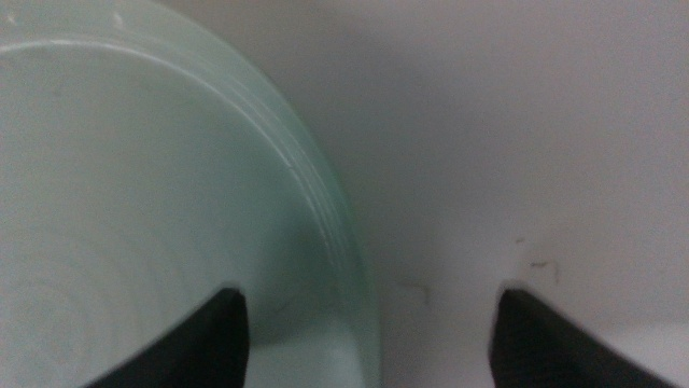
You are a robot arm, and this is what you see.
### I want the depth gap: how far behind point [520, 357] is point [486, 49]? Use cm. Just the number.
2.9

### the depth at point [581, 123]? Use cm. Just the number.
12.6

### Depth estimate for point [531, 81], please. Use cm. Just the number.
12.9

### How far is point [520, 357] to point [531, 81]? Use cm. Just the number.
7.0

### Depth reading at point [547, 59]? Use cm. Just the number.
12.9

